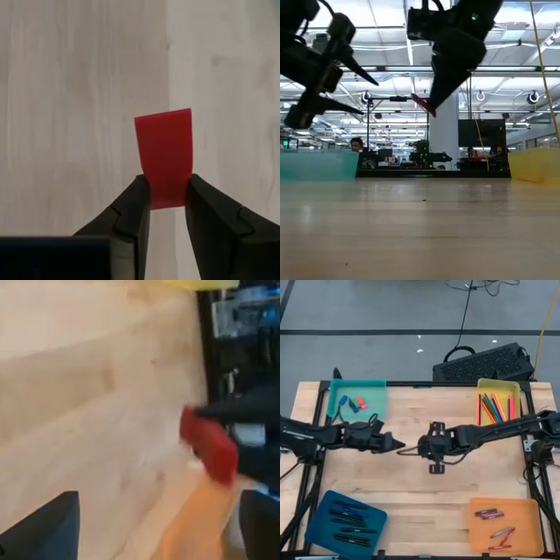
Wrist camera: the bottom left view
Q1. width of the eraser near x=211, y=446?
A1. Approximately 1.7 cm.

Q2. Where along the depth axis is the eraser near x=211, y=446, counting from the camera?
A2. Approximately 16.7 cm.

